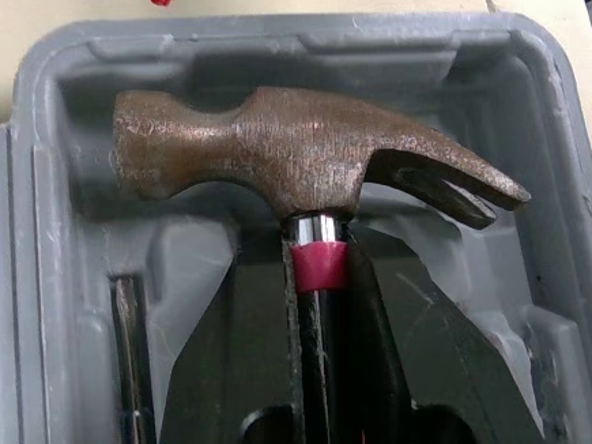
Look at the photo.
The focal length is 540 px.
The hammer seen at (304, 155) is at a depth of 96 mm.
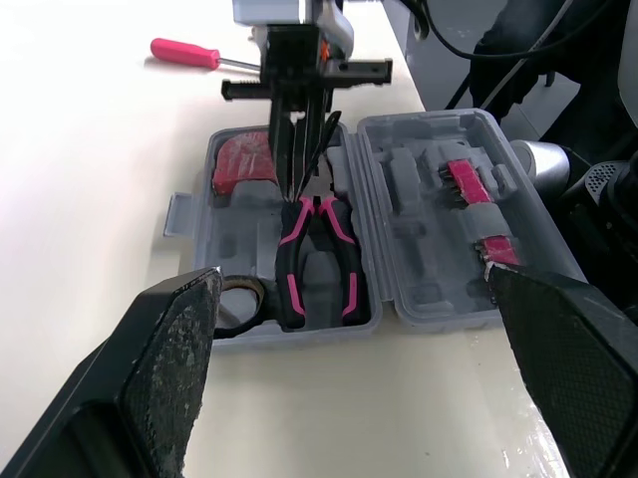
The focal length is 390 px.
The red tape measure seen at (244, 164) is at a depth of 304 mm.
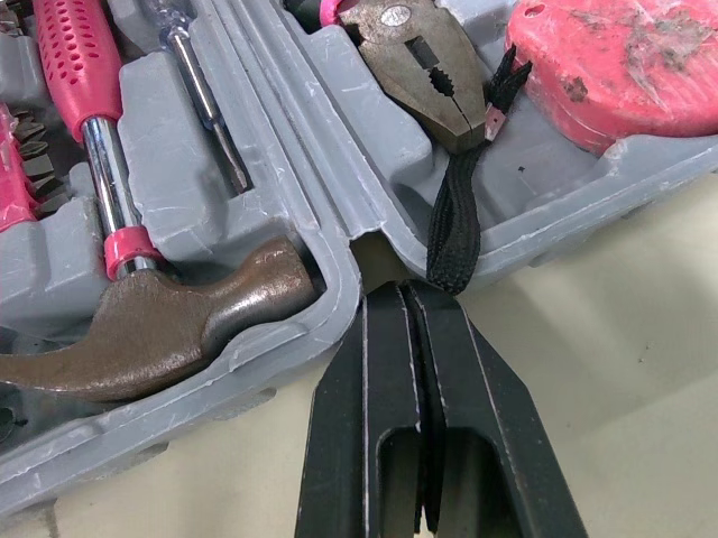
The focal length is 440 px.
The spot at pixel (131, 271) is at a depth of 94 mm.
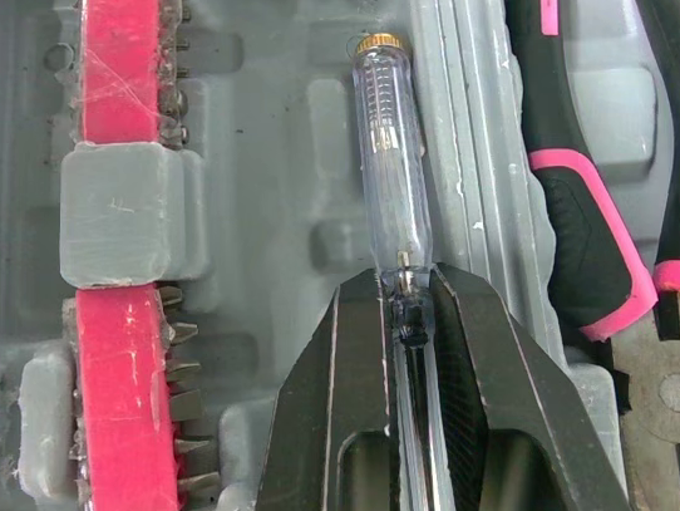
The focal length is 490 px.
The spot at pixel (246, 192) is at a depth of 117 mm.
